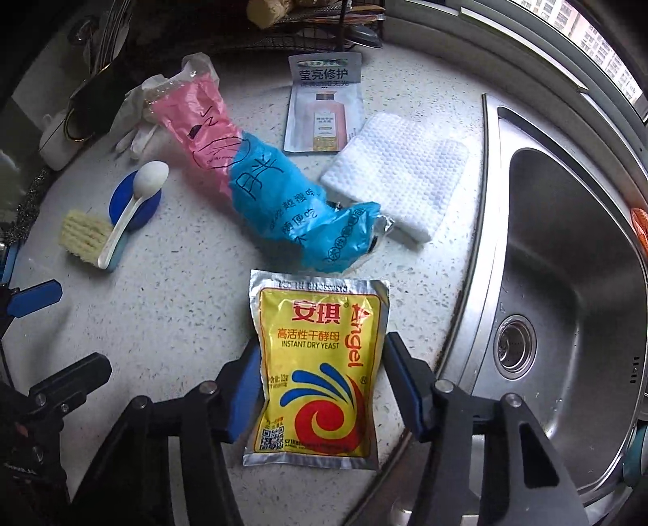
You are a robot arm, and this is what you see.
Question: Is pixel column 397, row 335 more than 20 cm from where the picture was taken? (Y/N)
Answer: N

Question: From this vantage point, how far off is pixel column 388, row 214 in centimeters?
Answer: I'd say 12.3 cm.

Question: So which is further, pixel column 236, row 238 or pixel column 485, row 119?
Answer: Pixel column 485, row 119 sits farther back.

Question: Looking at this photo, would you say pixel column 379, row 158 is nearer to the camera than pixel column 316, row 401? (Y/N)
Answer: N

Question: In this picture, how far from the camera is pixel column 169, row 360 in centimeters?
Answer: Depth: 11.9 cm.

